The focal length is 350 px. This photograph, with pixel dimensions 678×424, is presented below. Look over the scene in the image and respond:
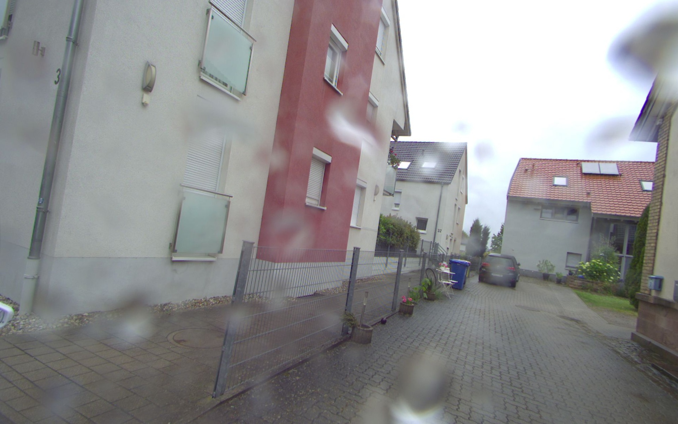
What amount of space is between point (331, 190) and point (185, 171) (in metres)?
3.88

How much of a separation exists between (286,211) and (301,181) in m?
0.80

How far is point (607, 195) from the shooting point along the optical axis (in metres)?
24.7

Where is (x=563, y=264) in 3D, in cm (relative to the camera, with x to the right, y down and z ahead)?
(1621, 297, 2536)

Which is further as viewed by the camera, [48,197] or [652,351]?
[652,351]

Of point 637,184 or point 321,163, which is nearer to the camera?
point 321,163

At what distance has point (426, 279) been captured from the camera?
32.8 feet

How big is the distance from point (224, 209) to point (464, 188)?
95.5 ft

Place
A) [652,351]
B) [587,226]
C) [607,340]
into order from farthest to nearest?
[587,226] → [607,340] → [652,351]

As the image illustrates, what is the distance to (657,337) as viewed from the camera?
25.0 ft

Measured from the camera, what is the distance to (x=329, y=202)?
28.9 feet

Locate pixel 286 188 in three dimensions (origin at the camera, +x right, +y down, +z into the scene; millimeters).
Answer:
(-1110, -650, 7178)

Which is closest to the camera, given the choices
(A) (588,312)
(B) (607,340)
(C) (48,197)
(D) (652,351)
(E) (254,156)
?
(C) (48,197)

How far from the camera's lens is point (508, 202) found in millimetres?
27422

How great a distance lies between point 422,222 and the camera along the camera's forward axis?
27.7 meters

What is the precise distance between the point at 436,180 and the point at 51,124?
77.0ft

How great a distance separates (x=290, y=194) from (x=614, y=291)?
20575 mm

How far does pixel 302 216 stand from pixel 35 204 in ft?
14.8

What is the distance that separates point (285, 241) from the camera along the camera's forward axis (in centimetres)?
728

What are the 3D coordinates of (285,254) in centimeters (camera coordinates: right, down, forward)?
(-116, 67, 736)

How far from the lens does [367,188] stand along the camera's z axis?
1214 cm

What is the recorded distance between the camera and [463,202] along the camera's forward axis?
32.1 metres

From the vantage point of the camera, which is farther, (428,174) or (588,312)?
(428,174)
